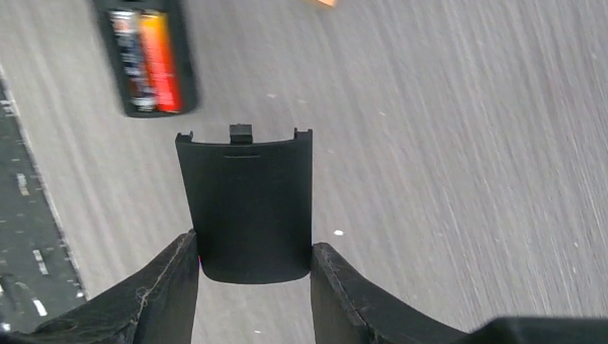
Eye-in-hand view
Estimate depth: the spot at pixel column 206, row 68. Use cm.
31.4 cm
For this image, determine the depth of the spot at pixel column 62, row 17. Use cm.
29.3 cm
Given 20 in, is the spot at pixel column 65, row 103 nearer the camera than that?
yep
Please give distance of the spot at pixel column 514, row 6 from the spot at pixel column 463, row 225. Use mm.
176 mm
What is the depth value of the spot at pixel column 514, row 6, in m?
0.366 m
